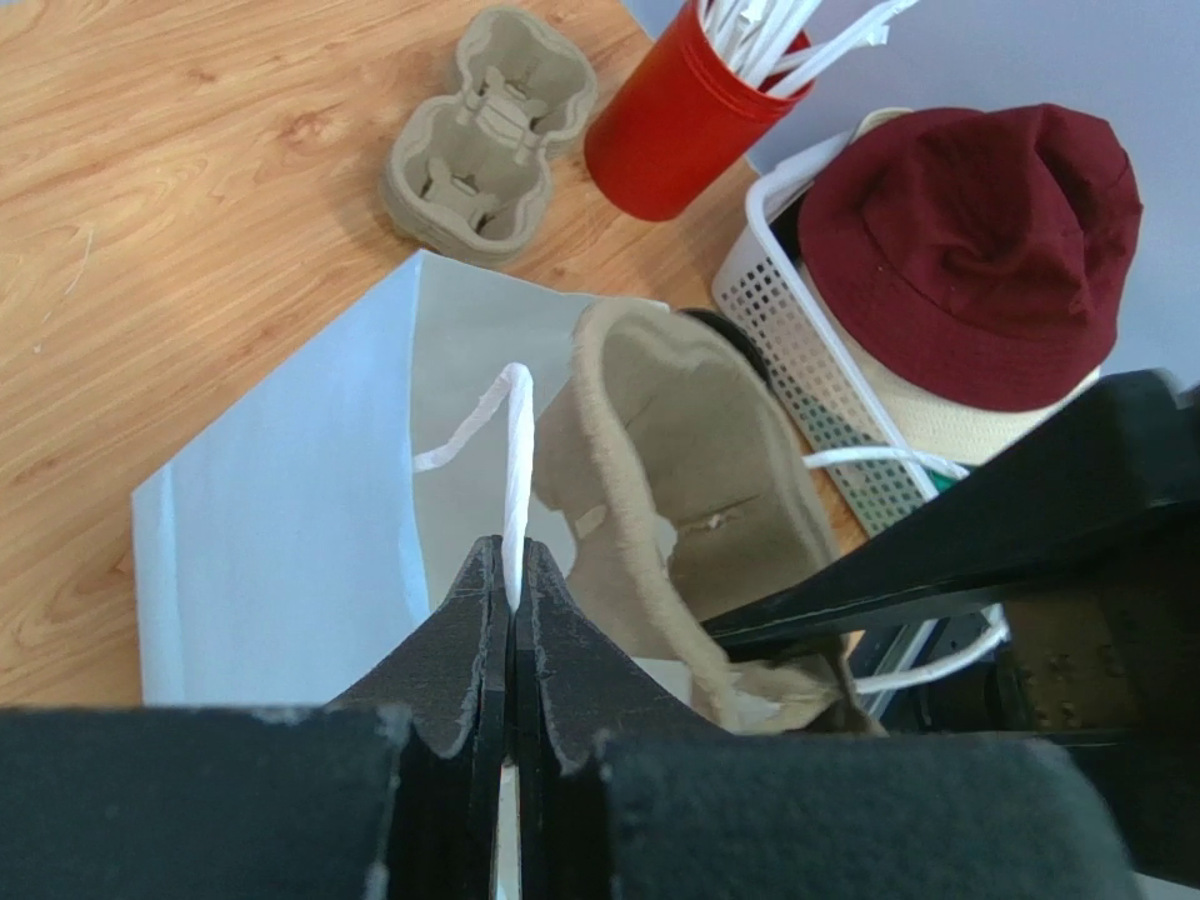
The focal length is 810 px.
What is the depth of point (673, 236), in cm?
68.0
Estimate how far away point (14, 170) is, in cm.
47.1
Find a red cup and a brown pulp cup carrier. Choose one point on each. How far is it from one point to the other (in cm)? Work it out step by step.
Red cup: at (685, 116), depth ≈ 57.3 cm
Brown pulp cup carrier: at (485, 133), depth ≈ 54.9 cm
Offset in the image plane ≈ 14.2 cm
Depth offset = 57.3 − 54.9 = 2.4 cm
Total distance = √(offset in the image plane² + depth offset²) = √(14.2² + 2.4²) = 14.4 cm
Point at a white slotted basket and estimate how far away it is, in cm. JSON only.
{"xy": [763, 298], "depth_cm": 61.5}
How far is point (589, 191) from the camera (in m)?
0.656
